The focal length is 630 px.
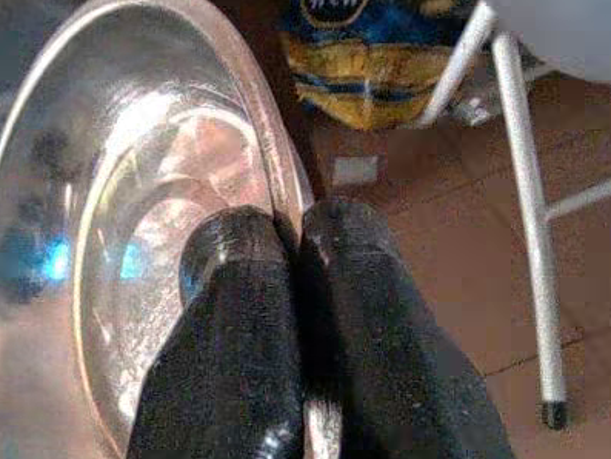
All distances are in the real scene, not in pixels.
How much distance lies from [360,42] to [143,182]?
2.325ft

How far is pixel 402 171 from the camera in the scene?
3.097 feet

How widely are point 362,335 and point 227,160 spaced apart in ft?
0.312

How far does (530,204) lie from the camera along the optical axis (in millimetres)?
704

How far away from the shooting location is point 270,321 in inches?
2.68

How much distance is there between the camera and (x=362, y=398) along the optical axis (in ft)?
0.209

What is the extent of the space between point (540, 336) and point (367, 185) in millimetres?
336

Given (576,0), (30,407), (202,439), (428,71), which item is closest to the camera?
(202,439)

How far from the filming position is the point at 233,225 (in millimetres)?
87

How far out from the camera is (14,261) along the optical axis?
7.88 inches

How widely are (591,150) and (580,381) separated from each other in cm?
33.5

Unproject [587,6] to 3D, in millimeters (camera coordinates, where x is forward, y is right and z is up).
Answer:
(146, 64, 51)

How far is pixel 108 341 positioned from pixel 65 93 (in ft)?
0.252

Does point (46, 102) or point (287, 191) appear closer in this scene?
point (287, 191)

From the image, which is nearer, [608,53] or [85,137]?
[608,53]

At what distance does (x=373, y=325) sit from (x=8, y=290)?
0.166 meters

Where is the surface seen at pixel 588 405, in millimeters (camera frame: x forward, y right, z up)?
(732, 311, -194)

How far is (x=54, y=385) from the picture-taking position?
185 millimetres

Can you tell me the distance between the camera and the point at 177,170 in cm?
17.1

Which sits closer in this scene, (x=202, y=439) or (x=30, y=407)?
(x=202, y=439)

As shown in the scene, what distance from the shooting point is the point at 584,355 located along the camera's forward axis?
2.491 ft

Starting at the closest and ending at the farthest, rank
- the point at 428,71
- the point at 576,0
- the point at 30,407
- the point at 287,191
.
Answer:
the point at 287,191 → the point at 576,0 → the point at 30,407 → the point at 428,71

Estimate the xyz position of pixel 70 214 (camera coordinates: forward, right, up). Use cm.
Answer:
(19.8, -7.8, 0.5)
